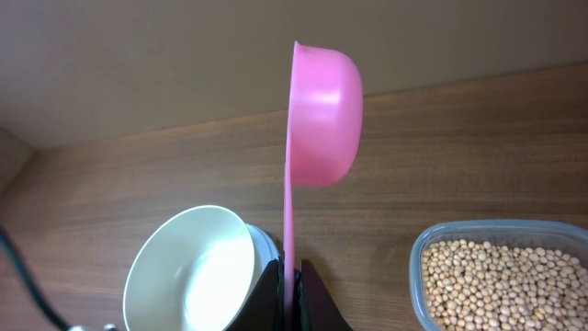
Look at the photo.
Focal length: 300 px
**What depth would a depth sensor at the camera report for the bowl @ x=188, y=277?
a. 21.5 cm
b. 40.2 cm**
b.

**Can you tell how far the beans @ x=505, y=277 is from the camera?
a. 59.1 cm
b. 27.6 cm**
b.

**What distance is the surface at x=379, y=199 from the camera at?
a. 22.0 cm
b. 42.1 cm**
b.

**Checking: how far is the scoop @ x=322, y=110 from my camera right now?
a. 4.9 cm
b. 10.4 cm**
b.

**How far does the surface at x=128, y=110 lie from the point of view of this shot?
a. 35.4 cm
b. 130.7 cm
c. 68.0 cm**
c.

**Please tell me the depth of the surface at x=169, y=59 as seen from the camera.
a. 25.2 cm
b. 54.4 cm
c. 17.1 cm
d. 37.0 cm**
b.

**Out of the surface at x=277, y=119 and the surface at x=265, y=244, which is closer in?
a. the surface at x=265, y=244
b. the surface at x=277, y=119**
a.

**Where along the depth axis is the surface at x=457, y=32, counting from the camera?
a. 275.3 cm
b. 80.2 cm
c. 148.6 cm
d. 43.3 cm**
d.

